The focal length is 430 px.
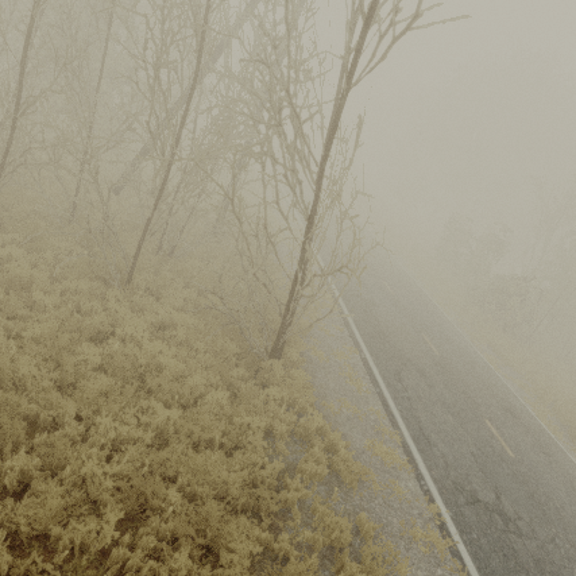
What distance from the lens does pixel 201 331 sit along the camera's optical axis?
10.3 metres

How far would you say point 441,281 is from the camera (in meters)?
27.2

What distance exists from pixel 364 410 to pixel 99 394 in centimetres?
636

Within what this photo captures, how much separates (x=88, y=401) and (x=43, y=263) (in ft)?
15.0

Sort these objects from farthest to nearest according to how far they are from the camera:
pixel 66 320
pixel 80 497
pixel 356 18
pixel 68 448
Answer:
pixel 66 320 > pixel 356 18 > pixel 68 448 > pixel 80 497

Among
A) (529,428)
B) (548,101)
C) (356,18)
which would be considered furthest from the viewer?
(548,101)

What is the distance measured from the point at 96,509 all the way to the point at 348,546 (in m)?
3.95

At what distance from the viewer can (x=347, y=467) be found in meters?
7.68

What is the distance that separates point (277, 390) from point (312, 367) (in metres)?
2.50

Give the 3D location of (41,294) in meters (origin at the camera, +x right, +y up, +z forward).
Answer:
(-4.82, -0.20, 8.67)

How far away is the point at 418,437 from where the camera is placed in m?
10.2

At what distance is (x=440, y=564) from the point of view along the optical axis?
7.06 metres

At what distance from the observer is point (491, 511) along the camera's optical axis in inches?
342

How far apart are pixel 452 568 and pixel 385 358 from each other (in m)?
7.08

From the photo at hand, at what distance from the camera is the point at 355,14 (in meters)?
7.55

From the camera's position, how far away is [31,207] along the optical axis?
11.9 metres

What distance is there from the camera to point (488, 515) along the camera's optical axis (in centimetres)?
854

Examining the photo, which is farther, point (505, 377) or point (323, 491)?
point (505, 377)

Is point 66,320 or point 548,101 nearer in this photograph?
point 66,320

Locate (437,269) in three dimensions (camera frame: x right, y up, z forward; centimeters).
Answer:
(1009, 109, 2904)

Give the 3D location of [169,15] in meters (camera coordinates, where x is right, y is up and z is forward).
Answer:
(-2.15, 4.88, 8.67)

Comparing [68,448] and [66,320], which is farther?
[66,320]
